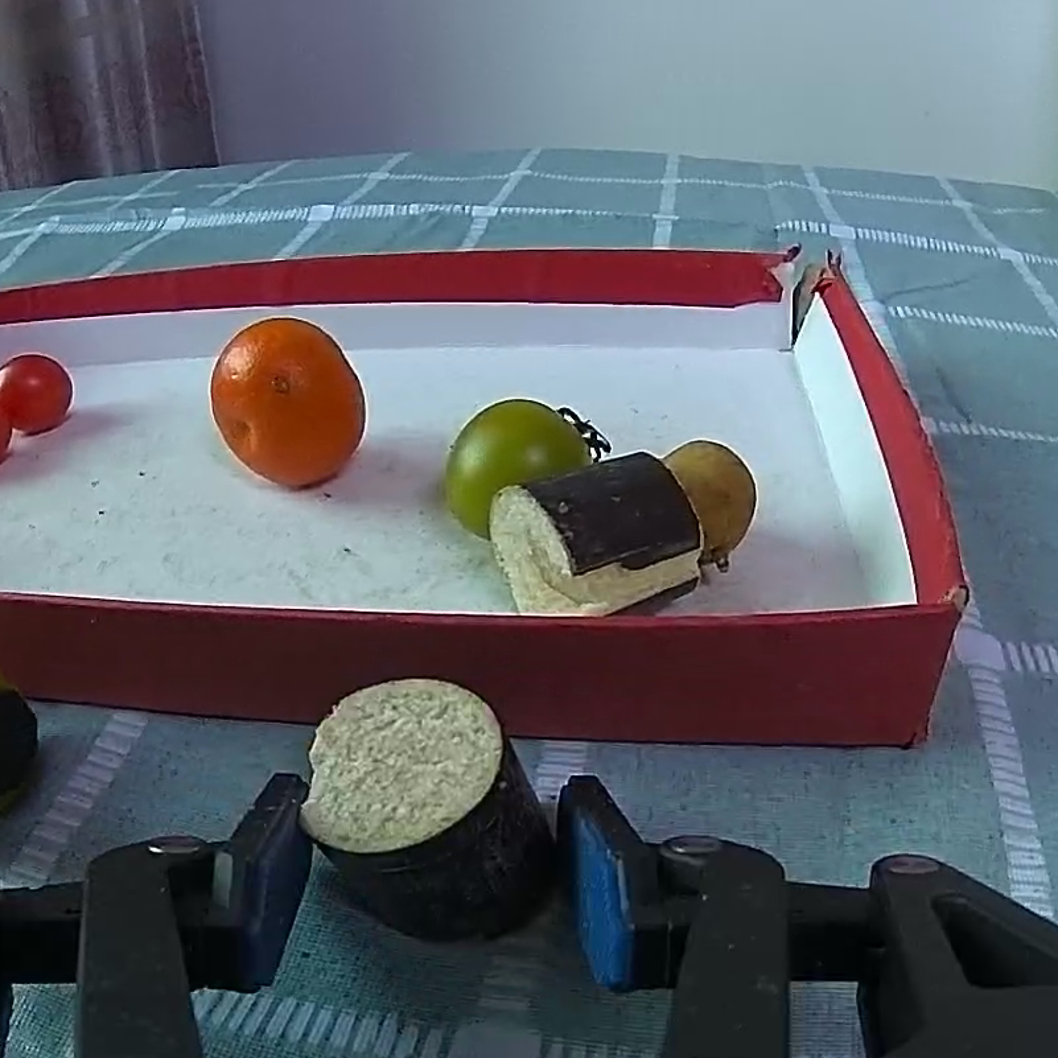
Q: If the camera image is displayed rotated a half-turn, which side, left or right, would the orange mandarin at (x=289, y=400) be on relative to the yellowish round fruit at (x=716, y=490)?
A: right
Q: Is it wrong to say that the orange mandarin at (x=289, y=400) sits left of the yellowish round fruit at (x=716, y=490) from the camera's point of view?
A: no
